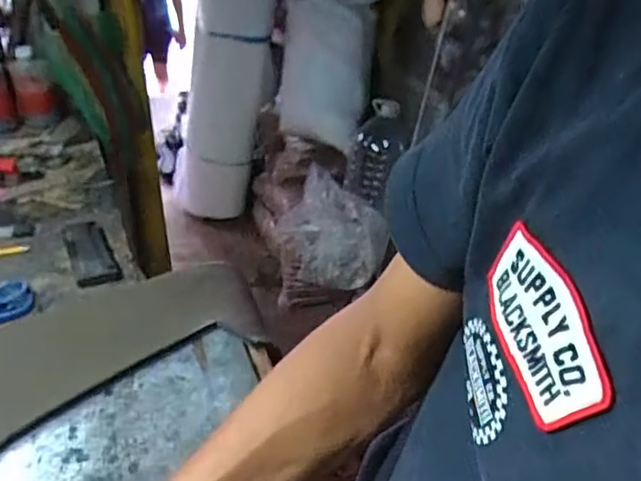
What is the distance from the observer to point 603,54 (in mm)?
228

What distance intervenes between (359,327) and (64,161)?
2.933 ft

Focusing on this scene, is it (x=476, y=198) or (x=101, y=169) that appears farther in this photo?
(x=101, y=169)

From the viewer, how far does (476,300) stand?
0.948ft

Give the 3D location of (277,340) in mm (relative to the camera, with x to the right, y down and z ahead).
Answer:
(-151, 350, 2104)

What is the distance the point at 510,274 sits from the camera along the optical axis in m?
0.257

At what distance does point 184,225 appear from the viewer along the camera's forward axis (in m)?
2.332

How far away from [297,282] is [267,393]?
1582mm

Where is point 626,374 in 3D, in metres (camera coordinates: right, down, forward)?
(0.105, 0.046, 0.206)

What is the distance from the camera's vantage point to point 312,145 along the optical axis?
216.4 centimetres

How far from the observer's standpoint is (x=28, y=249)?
2.799 feet

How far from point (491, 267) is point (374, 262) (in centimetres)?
164.3

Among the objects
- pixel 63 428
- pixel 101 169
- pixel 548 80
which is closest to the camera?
pixel 548 80

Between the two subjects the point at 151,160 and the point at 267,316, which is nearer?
the point at 151,160

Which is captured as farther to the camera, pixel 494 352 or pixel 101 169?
pixel 101 169

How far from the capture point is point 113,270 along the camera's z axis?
0.804 m

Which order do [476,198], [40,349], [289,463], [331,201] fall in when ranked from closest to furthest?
[476,198] → [289,463] → [40,349] → [331,201]

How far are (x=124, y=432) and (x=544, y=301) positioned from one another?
46.2cm

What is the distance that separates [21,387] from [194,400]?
295 mm

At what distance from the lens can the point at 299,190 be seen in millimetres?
2285

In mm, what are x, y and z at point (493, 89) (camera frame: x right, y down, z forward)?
(75, -65, 263)

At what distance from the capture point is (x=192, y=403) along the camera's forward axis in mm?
599

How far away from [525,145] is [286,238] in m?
1.830
